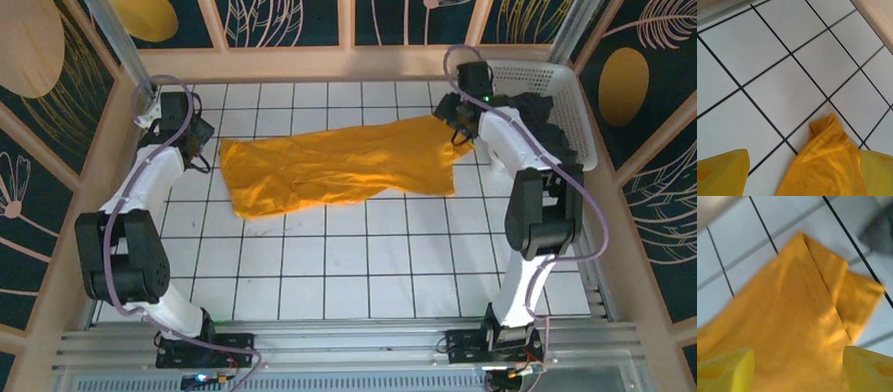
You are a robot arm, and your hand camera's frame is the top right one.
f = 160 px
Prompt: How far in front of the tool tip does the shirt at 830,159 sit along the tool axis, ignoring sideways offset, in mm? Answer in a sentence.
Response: The fingertips would come level with the shirt at 830,159 after a forward move of 109 millimeters.

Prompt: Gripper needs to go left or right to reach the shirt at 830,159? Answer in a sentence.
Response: The side of the gripper that the shirt at 830,159 is on is the right.

